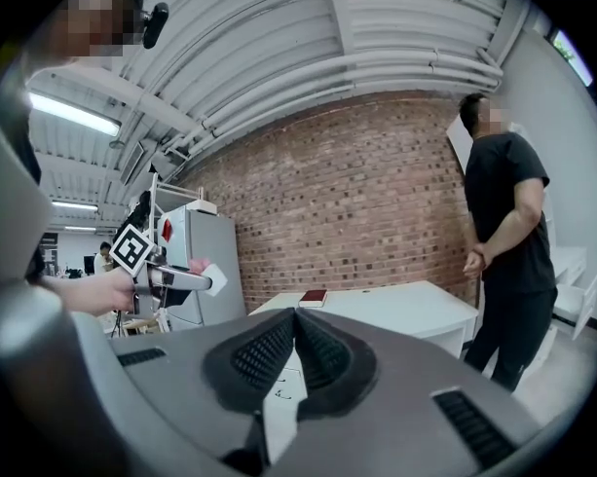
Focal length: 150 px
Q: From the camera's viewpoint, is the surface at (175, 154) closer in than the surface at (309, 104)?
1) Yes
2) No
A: 2)
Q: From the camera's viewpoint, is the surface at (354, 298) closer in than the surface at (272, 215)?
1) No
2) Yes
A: 2)
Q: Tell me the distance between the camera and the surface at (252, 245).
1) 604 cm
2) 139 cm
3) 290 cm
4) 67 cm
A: 2)
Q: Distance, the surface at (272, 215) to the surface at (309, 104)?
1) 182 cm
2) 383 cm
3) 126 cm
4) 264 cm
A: 3)
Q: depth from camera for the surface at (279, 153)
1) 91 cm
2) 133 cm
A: 2)
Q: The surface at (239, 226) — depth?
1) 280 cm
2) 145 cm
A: 2)
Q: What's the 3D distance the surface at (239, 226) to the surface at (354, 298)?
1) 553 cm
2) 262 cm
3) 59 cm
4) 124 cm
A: 4)
